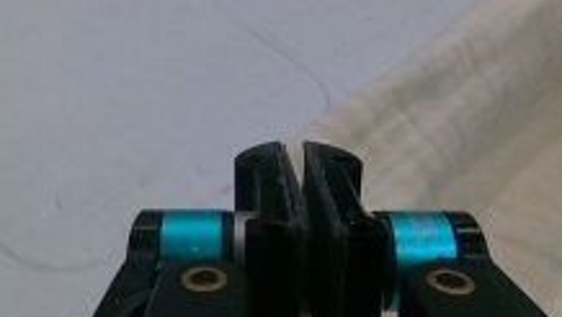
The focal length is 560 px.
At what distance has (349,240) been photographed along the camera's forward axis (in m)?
0.076

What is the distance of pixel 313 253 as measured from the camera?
0.283 feet

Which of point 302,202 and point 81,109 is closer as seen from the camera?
point 302,202

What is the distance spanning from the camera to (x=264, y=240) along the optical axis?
0.077 m

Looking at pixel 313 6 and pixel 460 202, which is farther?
pixel 313 6

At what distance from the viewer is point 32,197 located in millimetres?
177

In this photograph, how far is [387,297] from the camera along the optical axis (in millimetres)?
80

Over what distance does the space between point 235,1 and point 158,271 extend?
224 millimetres

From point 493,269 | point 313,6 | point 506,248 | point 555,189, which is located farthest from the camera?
point 313,6

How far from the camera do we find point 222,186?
194 mm

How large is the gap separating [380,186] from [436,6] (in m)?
0.173

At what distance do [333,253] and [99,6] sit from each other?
0.731ft

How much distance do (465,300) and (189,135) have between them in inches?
6.09

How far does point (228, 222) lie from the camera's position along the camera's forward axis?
3.28 inches

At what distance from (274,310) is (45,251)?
112 mm

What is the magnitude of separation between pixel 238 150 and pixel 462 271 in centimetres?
14.1

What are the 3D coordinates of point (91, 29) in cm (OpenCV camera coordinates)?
(-8.6, -5.8, 24.7)

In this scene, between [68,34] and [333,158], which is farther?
[68,34]

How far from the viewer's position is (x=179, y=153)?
203 mm

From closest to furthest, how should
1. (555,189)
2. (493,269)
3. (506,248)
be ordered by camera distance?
(493,269) → (506,248) → (555,189)

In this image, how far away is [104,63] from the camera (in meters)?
0.232

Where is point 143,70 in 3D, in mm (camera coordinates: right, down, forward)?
(-58, -37, 233)

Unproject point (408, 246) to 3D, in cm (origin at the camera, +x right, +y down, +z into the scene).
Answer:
(1.8, 1.2, 8.1)
